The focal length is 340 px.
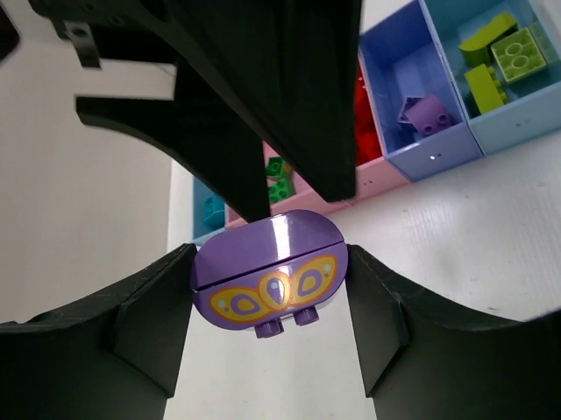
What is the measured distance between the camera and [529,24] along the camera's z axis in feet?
1.062

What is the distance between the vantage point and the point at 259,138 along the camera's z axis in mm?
209

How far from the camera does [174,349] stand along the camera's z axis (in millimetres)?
117

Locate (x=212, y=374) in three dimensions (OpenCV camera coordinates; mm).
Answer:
(-103, 234, 497)

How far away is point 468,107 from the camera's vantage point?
34.2 centimetres

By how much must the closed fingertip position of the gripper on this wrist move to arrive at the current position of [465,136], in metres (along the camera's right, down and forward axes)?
(0.166, -0.086, 0.150)

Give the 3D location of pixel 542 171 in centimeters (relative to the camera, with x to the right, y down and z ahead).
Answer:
(23.4, -4.0, 30.6)

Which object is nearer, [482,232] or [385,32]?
[482,232]

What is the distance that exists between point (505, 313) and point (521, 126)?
0.164 meters

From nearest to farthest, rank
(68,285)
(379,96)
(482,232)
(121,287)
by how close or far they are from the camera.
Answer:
1. (121,287)
2. (482,232)
3. (379,96)
4. (68,285)

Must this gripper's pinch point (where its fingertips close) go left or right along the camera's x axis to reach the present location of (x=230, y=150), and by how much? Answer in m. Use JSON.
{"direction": "left", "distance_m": 0.025}

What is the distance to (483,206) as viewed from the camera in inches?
12.96

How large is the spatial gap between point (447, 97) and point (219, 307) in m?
0.360

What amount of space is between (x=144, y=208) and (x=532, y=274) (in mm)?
595

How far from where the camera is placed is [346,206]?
423mm

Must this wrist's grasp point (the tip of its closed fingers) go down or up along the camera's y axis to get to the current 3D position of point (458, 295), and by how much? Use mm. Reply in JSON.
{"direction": "down", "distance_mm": 60}

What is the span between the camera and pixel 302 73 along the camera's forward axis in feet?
0.368

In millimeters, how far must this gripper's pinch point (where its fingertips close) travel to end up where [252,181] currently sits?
67

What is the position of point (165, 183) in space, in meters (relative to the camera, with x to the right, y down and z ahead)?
(-0.241, -0.065, 0.702)

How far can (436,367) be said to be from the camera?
0.198ft

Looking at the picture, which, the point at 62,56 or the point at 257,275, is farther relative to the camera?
the point at 62,56

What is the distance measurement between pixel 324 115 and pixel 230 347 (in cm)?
44.6

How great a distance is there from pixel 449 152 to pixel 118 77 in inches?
25.46

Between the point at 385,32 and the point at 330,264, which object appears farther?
the point at 385,32

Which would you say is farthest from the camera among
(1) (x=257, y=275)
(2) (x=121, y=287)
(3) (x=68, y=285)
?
(3) (x=68, y=285)

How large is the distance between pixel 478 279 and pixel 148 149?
24.42 inches

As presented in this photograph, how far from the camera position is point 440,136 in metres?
0.298
